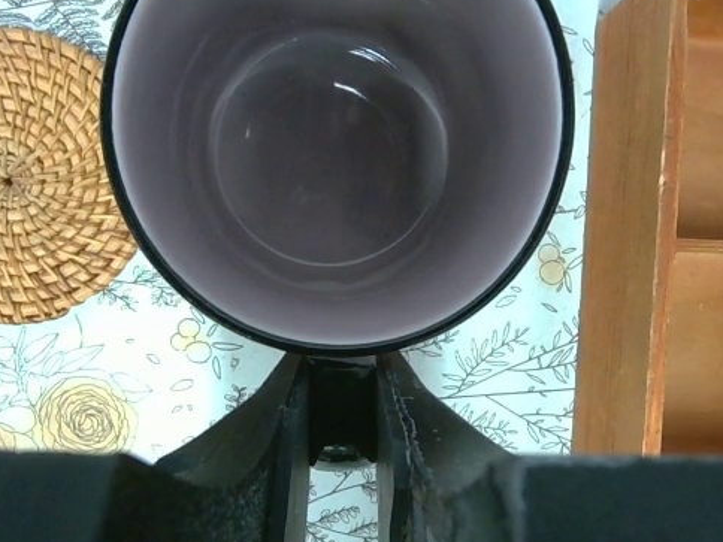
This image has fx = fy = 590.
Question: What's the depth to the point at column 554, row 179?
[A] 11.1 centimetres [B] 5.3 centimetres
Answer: [A] 11.1 centimetres

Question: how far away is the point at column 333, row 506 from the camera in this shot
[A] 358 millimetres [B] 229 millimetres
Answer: [B] 229 millimetres

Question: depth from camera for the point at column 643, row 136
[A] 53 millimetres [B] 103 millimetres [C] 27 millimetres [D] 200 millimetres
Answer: [D] 200 millimetres

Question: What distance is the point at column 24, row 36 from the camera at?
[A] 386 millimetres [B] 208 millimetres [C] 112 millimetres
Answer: [B] 208 millimetres

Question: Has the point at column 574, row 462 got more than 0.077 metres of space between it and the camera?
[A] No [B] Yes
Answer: [A] No

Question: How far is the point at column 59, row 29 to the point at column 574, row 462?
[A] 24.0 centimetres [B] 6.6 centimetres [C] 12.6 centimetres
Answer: [A] 24.0 centimetres

